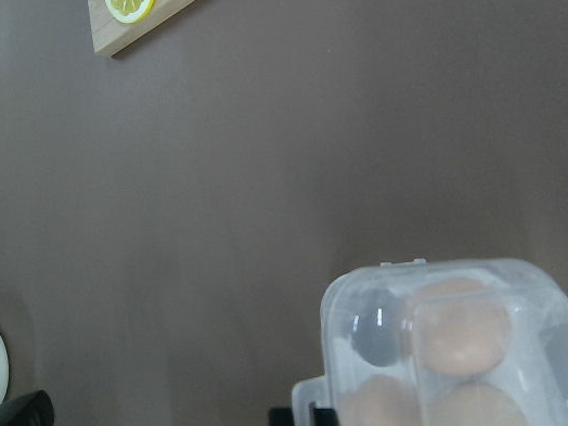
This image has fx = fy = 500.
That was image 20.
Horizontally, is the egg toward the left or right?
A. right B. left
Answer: A
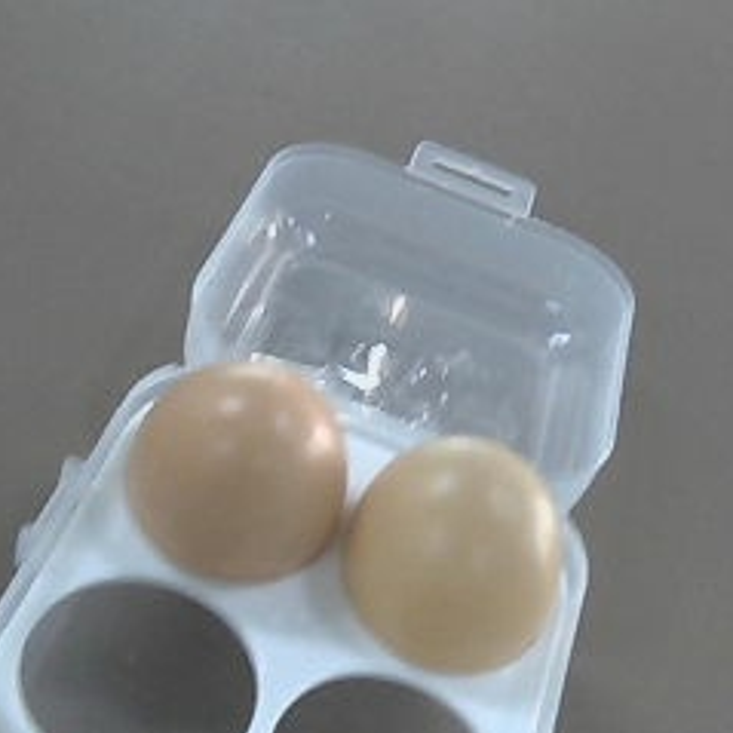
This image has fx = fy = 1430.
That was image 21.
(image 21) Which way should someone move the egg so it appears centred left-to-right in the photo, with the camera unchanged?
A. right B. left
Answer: A
